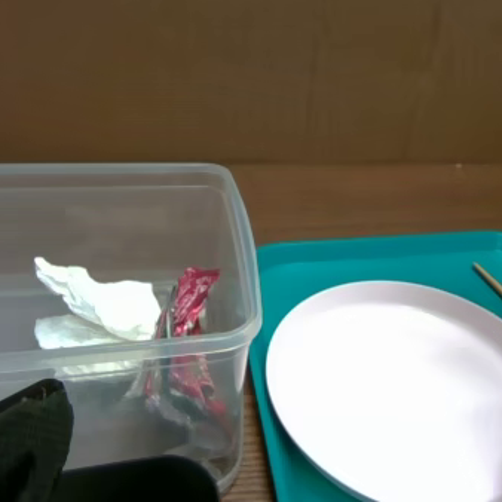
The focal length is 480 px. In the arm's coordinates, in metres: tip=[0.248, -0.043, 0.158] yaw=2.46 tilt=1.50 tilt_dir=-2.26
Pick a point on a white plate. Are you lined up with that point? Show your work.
White plate: at (407, 376)
Where the gripper would land if it went straight down: below the image
Gap right in the image ≈ 0.085 m
Gap up in the image ≈ 0.162 m
Image right, in the arm's axes = (cos(yaw), sin(yaw)) = (cos(2.46), sin(2.46)) = (-0.777, 0.630)
Image up, in the arm's axes = (-sin(yaw), cos(yaw)) = (-0.630, -0.777)
Move = gap right * image right + gap up * image up = 0.085 * (-0.777, 0.630) + 0.162 * (-0.630, -0.777) = (-0.168, -0.072) m
New position = tip + move = (0.248, -0.043) + (-0.168, -0.072) = (0.080, -0.115) m
Length of the move = sqrt((-0.168)^2 + (-0.072)^2) = 0.183 m
Lined up (within 0.02 m)? 0.183 >= 0.02, so no
